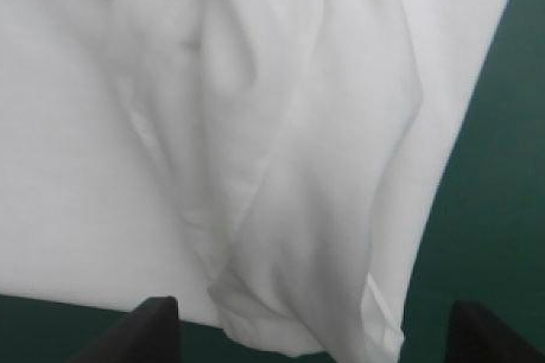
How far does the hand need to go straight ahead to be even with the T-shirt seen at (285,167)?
about 3.6 centimetres
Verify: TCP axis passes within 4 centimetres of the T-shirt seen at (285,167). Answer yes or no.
yes
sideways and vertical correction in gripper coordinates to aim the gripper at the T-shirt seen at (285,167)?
left: 0.7 centimetres and up: 2.6 centimetres
